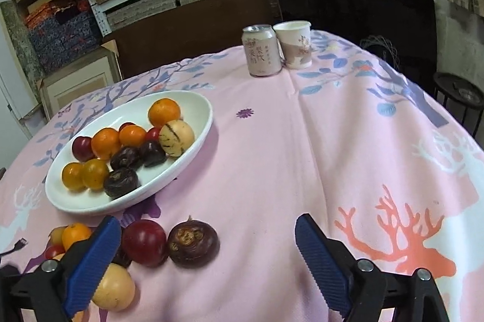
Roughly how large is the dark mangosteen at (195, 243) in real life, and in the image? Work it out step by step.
True size ~ 4.1 cm
Edges: (167, 243), (219, 243)
Size in pixels = 219 - 167 = 52 px
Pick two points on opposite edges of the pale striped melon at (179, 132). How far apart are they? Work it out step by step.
True size ~ 3.9 cm
Edges: (163, 149), (188, 124)
Size in pixels = sqrt((188 - 163)**2 + (149 - 124)**2) = 35 px
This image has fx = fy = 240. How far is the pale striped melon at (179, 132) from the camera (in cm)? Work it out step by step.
Depth = focal length * true size / size in pixels = 240 * 3.9 / 35 = 26.7 cm
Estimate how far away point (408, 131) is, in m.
0.197
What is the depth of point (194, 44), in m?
1.086
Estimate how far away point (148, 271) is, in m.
0.179
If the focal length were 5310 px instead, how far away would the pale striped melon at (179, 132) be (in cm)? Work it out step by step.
Depth = focal length * true size / size in pixels = 5310 * 3.9 / 35 = 591.7 cm
